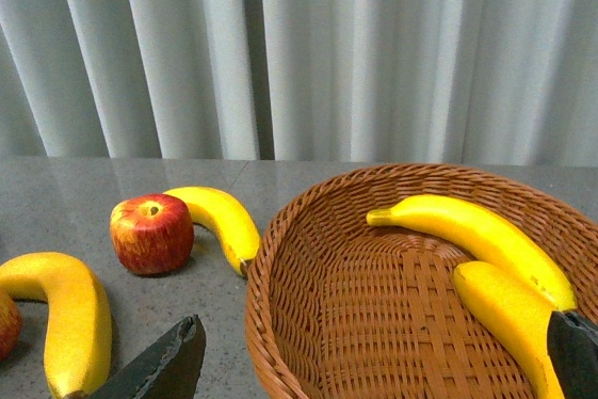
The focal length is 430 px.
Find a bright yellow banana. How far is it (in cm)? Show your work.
Position in the image: (471, 226)
Opposite edges: (398, 203), (566, 278)
Size in pixels = √((566 - 398)² + (278 - 203)²) = 184 px
True size ≈ 15.6 cm
Distance = focal length · true size / size in pixels = 430 · 15.6 / 184 = 36.5 cm
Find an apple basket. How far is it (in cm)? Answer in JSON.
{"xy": [396, 386], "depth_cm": 26.6}
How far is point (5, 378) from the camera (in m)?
0.284
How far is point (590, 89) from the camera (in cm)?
59.6
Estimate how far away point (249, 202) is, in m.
0.514
